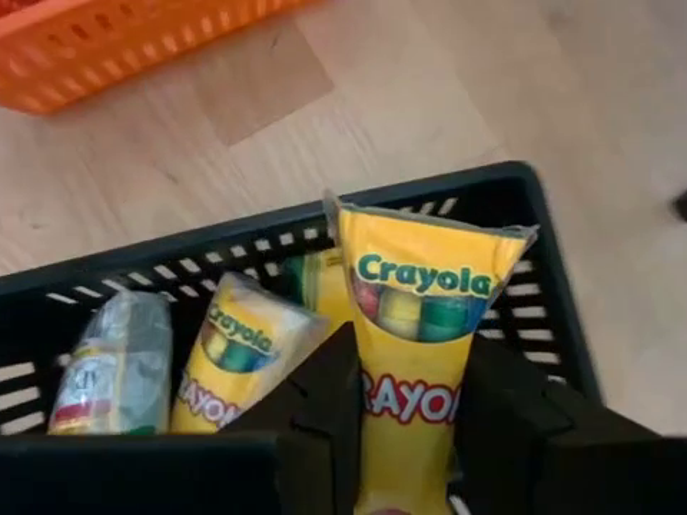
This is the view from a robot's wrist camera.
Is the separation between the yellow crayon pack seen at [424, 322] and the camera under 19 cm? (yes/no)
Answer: Yes.
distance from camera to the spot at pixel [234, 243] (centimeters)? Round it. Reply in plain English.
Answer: From the lens, the spot at pixel [234, 243] is about 12 cm away.
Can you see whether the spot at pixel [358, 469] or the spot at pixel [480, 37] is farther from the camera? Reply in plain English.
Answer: Looking at the spot at pixel [358, 469] and the spot at pixel [480, 37], the one further back is the spot at pixel [480, 37].
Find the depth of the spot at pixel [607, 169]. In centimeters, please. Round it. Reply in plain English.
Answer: The z-distance from the camera to the spot at pixel [607, 169] is 19 cm.
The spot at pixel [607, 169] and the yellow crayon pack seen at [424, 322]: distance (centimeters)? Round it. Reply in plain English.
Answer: The direct distance between the spot at pixel [607, 169] and the yellow crayon pack seen at [424, 322] works out to 15 cm.
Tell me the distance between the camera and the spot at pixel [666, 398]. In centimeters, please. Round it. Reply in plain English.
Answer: The depth of the spot at pixel [666, 398] is 18 cm.
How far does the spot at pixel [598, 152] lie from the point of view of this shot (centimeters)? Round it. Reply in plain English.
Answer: The z-distance from the camera to the spot at pixel [598, 152] is 19 cm.
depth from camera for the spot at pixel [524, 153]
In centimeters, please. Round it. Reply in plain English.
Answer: Along the camera's viewing axis, the spot at pixel [524, 153] is 19 cm out.
